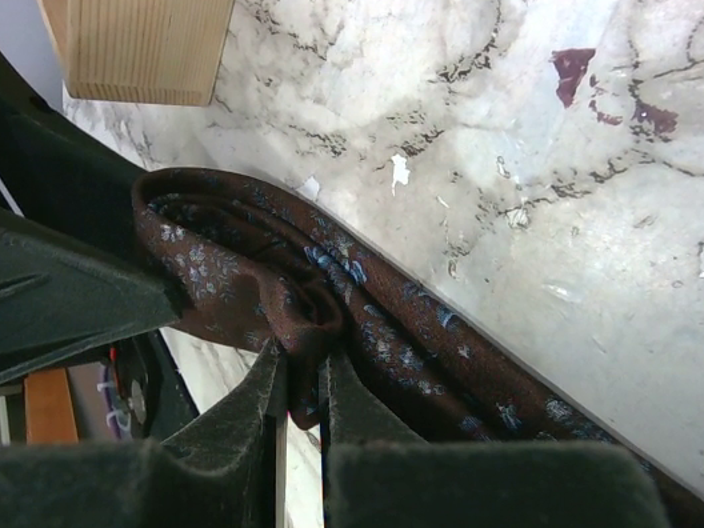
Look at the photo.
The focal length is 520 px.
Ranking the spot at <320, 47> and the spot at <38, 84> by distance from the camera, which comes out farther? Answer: The spot at <38, 84>
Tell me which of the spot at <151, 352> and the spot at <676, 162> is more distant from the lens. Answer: The spot at <151, 352>
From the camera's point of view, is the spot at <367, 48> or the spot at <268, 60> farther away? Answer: The spot at <268, 60>
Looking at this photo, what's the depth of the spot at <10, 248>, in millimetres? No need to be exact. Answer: 133 millimeters
